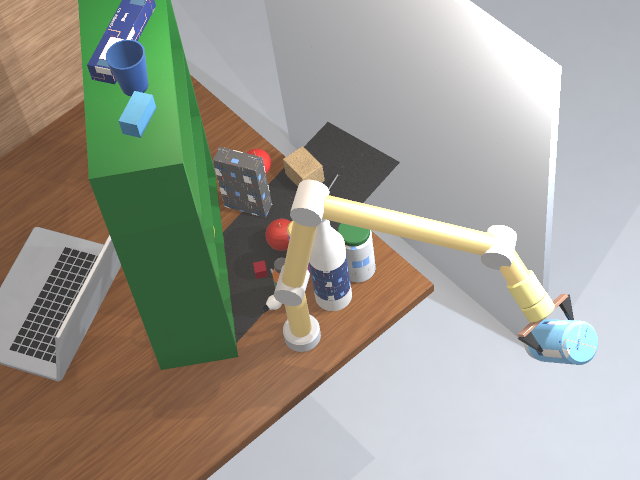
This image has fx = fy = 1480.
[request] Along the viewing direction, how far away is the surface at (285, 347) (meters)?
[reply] 2.97
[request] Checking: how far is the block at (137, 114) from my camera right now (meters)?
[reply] 2.46
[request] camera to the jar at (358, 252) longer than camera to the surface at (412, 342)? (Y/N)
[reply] N.
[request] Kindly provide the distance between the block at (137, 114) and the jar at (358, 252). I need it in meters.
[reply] 0.66
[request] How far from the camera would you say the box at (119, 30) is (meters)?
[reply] 2.56
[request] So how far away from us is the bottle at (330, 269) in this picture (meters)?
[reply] 2.88
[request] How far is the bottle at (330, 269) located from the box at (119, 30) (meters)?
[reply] 0.64
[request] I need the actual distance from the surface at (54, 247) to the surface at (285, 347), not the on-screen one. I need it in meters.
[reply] 0.56
